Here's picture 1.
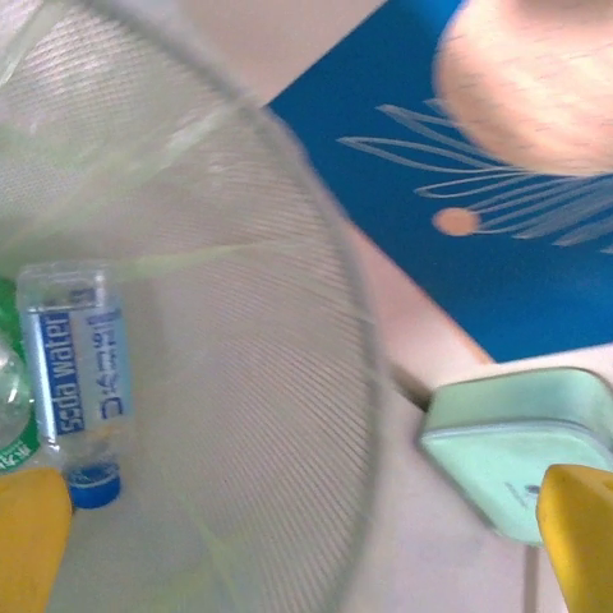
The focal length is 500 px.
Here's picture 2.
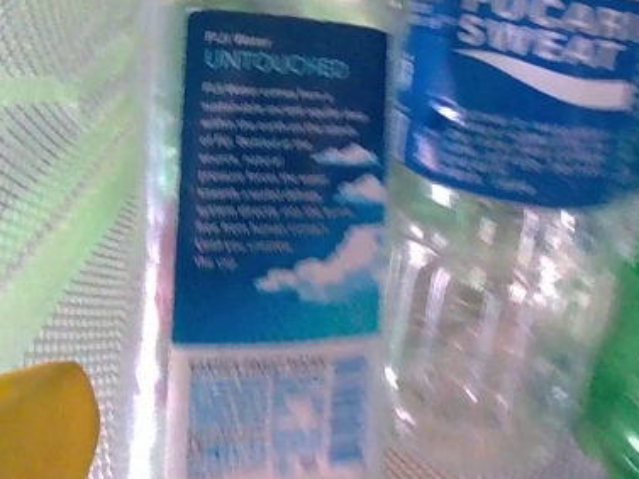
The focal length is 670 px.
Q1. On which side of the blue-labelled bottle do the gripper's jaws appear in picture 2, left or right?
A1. left

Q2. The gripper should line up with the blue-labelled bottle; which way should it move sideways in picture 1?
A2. left

